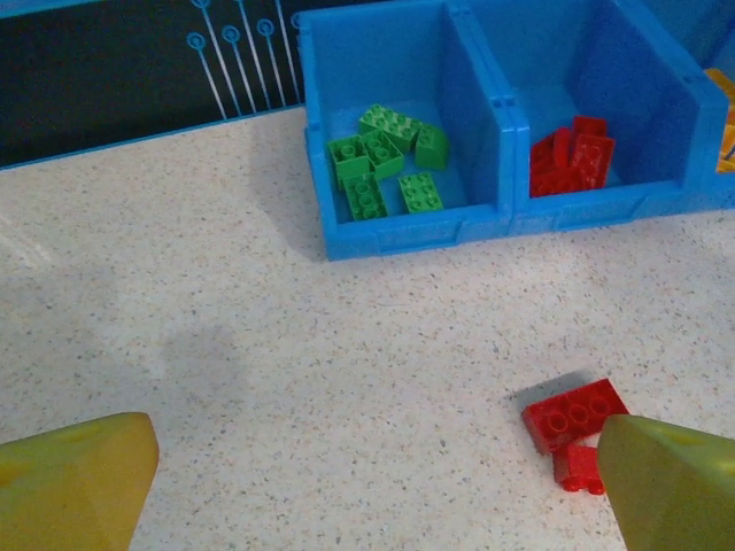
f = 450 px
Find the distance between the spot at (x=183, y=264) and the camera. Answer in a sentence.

The distance between the lens and the spot at (x=183, y=264) is 41.7 cm.

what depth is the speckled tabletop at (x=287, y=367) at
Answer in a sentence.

Seen from the camera, the speckled tabletop at (x=287, y=367) lies at a depth of 35.7 cm.

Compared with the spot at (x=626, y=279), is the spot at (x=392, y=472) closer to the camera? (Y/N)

Y

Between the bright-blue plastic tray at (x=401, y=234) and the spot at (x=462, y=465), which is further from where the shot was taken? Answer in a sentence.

Looking at the spot at (x=462, y=465) and the bright-blue plastic tray at (x=401, y=234), the one further back is the bright-blue plastic tray at (x=401, y=234).

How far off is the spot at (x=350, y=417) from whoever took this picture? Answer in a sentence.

The estimated depth of the spot at (x=350, y=417) from the camera is 33.4 cm.

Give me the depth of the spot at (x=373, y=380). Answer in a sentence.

Along the camera's viewing axis, the spot at (x=373, y=380) is 34.8 cm out.

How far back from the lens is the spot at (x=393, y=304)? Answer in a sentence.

From where the picture was taken, the spot at (x=393, y=304) is about 38.2 cm away.

